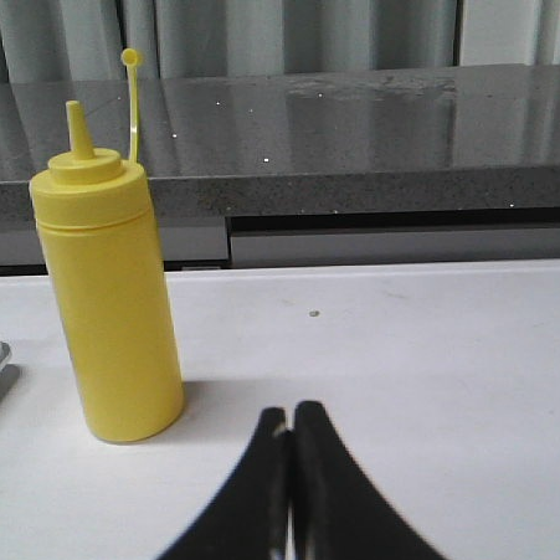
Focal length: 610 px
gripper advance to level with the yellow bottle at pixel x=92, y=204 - 19.9 centimetres
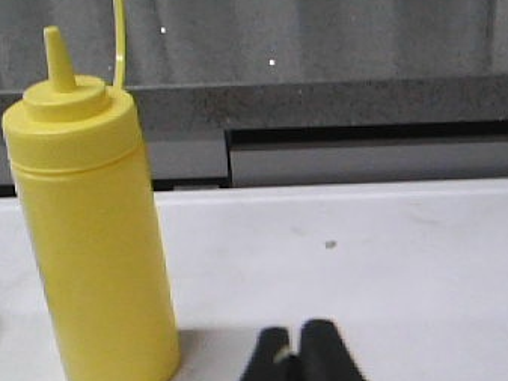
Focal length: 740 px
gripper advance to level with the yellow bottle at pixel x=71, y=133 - 20.5 centimetres
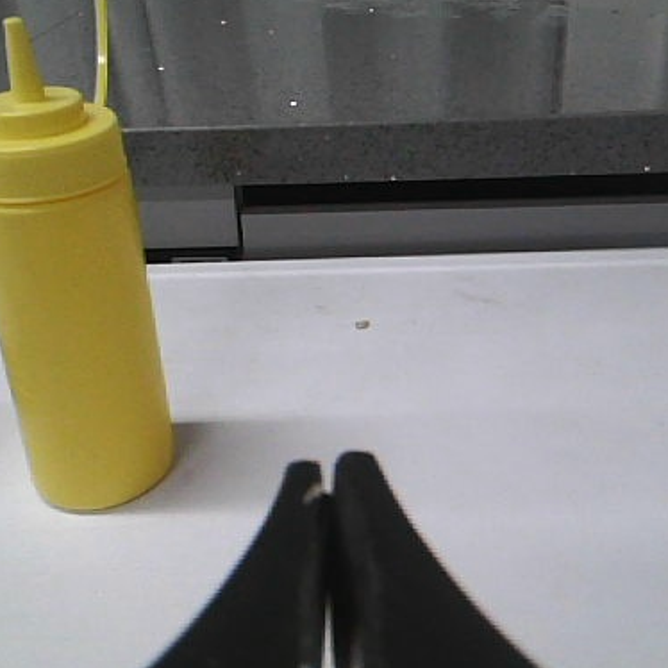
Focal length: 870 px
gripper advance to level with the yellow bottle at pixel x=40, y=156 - 19.8 centimetres
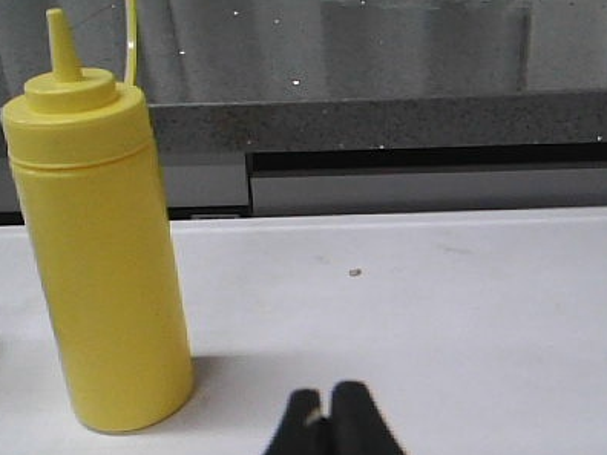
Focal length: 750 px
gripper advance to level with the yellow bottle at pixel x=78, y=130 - 19.8 centimetres
